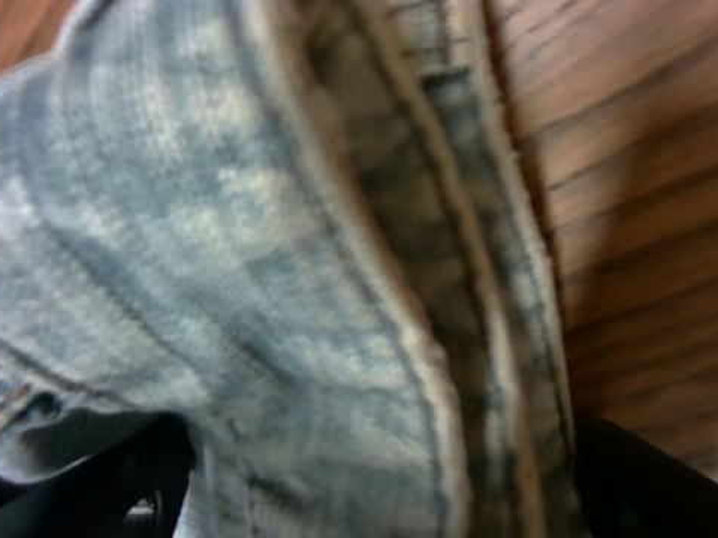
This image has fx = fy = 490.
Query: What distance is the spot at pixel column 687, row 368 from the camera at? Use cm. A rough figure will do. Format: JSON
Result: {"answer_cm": 9}
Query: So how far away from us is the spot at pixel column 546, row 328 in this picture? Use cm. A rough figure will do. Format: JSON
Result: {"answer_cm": 9}
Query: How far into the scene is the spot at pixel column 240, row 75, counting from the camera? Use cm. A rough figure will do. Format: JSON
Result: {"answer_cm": 8}
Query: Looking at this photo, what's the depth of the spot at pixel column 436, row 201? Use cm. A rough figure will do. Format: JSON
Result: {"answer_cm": 8}
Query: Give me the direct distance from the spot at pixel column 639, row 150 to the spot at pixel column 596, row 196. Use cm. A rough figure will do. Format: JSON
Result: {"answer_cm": 1}
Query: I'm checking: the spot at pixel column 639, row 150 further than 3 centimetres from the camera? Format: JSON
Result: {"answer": true}
